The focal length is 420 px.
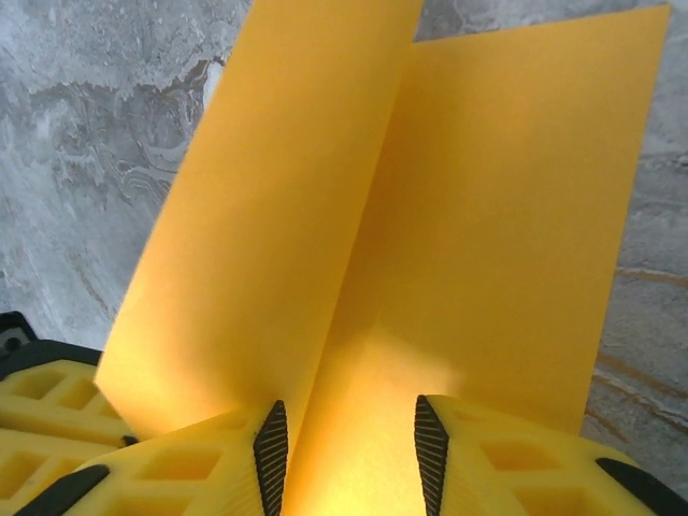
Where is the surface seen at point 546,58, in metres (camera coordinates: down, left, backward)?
(-0.035, -0.036, -0.074)

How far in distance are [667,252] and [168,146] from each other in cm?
17.1

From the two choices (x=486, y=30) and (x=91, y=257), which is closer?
(x=486, y=30)

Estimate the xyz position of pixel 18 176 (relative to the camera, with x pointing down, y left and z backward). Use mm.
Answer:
(-74, 295, -375)

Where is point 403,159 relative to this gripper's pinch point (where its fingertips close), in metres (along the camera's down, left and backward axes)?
(-0.058, -0.012, -0.002)

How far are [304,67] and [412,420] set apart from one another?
81mm

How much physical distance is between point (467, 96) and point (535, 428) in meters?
0.064

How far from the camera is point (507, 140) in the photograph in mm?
80

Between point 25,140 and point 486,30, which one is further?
point 25,140

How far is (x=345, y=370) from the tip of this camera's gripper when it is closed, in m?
0.019

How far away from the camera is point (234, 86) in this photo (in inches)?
3.19

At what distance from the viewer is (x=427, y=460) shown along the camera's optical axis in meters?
0.086

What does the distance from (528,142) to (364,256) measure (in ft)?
0.141

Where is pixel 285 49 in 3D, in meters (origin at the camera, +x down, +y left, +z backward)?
(-0.039, 0.011, -0.079)

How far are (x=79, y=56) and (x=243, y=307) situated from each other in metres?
0.224

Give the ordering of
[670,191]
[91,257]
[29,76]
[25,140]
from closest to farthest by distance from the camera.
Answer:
1. [670,191]
2. [91,257]
3. [29,76]
4. [25,140]

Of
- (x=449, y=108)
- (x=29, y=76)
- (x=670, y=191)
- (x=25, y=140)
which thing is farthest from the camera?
(x=25, y=140)

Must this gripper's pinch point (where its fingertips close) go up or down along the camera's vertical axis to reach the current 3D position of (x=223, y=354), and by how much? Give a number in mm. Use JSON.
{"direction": "up", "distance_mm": 17}

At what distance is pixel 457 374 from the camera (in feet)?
0.293

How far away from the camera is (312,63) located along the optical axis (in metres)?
0.078

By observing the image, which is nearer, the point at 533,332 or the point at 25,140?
the point at 533,332

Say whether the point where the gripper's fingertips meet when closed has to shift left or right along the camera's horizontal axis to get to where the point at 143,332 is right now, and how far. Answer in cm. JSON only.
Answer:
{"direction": "left", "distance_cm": 4.0}

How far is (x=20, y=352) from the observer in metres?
0.118

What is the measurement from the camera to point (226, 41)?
0.443 ft

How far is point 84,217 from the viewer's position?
26.6cm

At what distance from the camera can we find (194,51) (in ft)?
0.487

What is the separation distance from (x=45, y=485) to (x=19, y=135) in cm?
36.4
